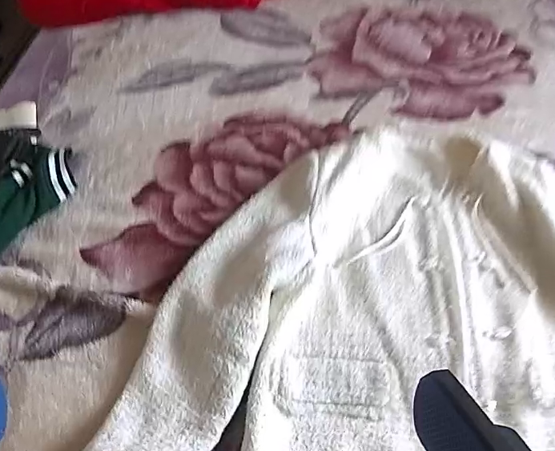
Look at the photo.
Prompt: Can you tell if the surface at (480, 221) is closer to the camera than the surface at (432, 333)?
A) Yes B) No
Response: B

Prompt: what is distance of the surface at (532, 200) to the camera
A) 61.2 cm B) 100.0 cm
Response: A

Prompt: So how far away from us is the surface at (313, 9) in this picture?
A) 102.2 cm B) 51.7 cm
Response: A

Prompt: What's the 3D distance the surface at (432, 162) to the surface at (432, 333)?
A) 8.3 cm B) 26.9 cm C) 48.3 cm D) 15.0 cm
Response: B

